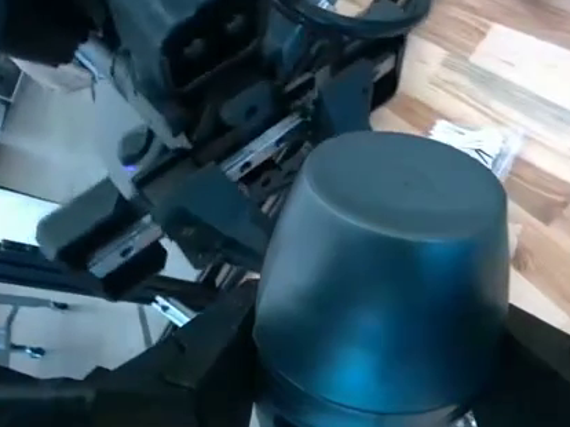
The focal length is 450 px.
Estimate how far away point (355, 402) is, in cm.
7.3
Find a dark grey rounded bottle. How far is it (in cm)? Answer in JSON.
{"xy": [384, 294], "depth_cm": 6.8}
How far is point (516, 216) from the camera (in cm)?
38.5
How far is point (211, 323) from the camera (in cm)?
8.0
